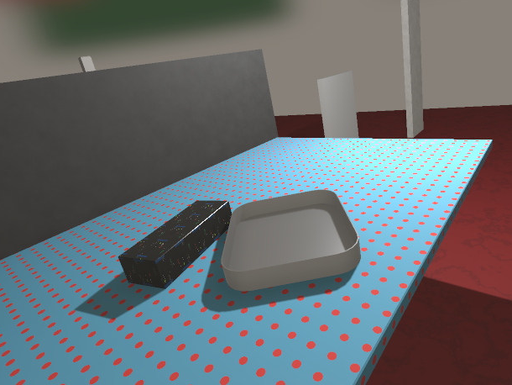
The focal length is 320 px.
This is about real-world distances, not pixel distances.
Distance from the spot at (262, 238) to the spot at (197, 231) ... 5.8 inches
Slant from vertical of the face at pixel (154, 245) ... 90 deg
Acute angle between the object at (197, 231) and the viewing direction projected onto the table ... 33 deg
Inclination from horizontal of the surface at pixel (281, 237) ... 0 deg
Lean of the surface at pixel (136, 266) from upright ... 0 deg
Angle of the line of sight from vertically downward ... 69 deg
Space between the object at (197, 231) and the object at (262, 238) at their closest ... 0.7 inches
